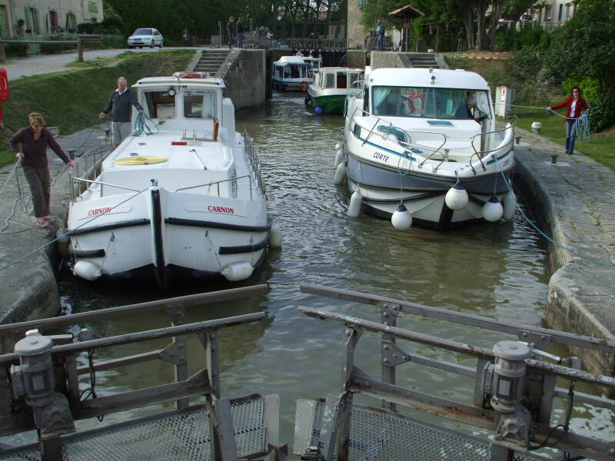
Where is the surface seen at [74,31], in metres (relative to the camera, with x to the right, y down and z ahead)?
(-16.06, -13.73, 43.88)

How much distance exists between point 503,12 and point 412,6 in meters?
5.30

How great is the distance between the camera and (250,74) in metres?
29.1

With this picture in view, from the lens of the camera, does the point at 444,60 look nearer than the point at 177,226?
No

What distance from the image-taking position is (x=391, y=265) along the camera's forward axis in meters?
9.44

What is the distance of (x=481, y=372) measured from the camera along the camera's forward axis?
386 centimetres

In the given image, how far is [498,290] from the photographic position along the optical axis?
854 centimetres

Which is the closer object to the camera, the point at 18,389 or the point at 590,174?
the point at 18,389

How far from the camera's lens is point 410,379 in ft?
20.4

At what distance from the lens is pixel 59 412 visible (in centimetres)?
357

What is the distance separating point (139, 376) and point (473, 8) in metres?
31.2

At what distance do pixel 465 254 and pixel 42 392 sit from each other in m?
7.61

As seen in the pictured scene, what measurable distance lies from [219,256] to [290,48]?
42058 millimetres

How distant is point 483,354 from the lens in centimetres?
379

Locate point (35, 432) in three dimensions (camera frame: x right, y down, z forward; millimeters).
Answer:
(-2160, 1604, 5066)

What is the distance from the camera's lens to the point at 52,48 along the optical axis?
1240 inches

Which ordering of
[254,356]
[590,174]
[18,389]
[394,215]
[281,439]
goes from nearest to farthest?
[18,389] → [281,439] → [254,356] → [394,215] → [590,174]

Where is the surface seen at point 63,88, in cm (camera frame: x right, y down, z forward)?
(-773, -449, 2019)

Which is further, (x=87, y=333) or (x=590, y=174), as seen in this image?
(x=590, y=174)

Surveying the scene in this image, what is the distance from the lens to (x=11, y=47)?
2758 cm

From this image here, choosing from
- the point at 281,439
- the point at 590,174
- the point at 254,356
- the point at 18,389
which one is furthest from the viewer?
the point at 590,174

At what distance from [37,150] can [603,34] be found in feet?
46.9

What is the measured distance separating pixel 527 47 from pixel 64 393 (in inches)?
1109
